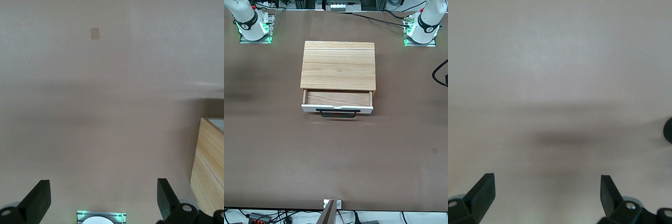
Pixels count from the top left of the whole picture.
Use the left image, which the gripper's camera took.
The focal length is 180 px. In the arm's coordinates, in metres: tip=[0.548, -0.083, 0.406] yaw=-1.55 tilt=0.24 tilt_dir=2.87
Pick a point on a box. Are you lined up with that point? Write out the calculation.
Box: pixel (217, 163)
Spot straight below the gripper: (121, 92)
Error right in the picture ~ 0.245 m
Error up in the picture ~ -0.152 m
Picture right, in the arm's axes = (cos(yaw), sin(yaw)) = (cos(-1.55), sin(-1.55)) = (0.021, -1.000)
Picture up, in the arm's axes = (-sin(yaw), cos(yaw)) = (1.000, 0.021)
Move = error right * picture right + error up * picture up = 0.245 * (0.021, -1.000) + (-0.152) * (1.000, 0.021) = (-0.147, -0.248) m
New position = tip + move = (0.548, -0.083) + (-0.147, -0.248) = (0.401, -0.331) m
Length of the move = sqrt((-0.147)**2 + (-0.248)**2) = 0.288 m
Lined up (within 0.02 m)? 0.288 >= 0.02, so no
